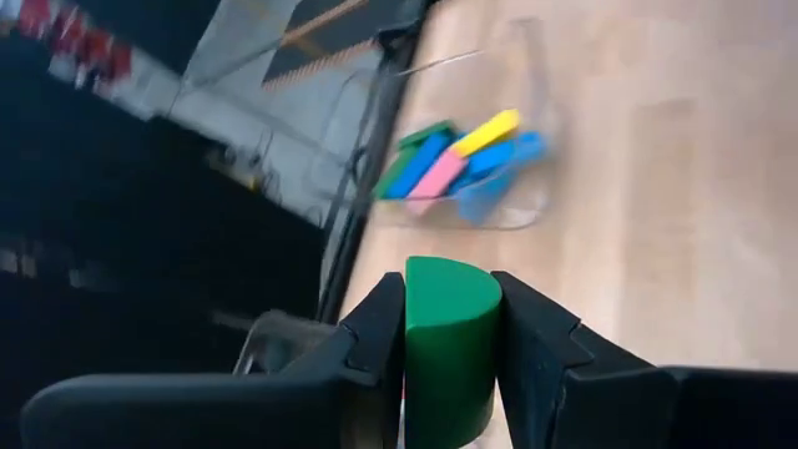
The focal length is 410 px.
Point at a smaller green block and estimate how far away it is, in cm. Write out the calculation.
Position in the image: (397, 167)
Endpoints: (377, 198), (411, 145)
Apparent span = sqrt((411 - 377)**2 + (198 - 145)**2) = 63 px
Physical span ~ 7.6 cm
Depth = focal length * physical span / apparent span = 410 * 7.6 / 63 = 49.5 cm
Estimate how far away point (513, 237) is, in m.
0.393
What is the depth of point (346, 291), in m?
0.502
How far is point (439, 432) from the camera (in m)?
0.088
